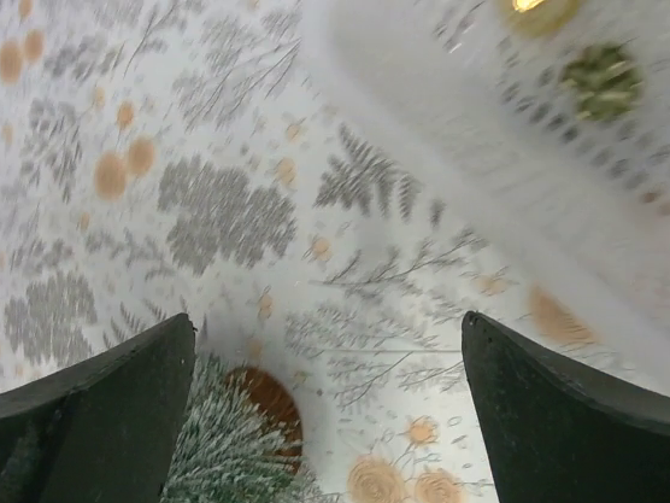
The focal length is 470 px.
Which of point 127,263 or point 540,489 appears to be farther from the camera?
point 127,263

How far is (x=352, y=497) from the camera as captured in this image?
314mm

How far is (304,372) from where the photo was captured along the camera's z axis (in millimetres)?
326

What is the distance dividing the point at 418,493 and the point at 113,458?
0.249m

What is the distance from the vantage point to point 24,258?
0.468 metres

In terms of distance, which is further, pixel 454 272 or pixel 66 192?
pixel 66 192

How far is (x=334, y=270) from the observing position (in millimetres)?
311

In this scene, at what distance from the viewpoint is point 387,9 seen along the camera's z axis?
0.209 meters

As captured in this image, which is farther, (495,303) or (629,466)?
(495,303)

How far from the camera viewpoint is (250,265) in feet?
1.122

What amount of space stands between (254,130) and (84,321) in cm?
24.9

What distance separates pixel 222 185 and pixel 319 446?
200mm

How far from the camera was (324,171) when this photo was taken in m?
0.311

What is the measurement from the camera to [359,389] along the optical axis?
0.307m

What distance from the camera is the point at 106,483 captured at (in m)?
0.090

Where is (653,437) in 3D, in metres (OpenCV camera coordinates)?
(0.041, 0.024, 0.060)

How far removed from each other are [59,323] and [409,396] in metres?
0.350

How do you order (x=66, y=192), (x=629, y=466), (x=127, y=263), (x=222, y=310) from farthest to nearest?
1. (x=66, y=192)
2. (x=127, y=263)
3. (x=222, y=310)
4. (x=629, y=466)

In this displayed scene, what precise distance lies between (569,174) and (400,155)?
11.8 cm

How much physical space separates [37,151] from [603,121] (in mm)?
470

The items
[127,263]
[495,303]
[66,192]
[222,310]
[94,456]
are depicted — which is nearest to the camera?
[94,456]

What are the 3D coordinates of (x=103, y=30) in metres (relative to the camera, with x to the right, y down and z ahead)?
(-0.196, -0.186, 0.398)

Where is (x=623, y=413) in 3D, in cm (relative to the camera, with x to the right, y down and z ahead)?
(4.4, 2.4, 7.0)
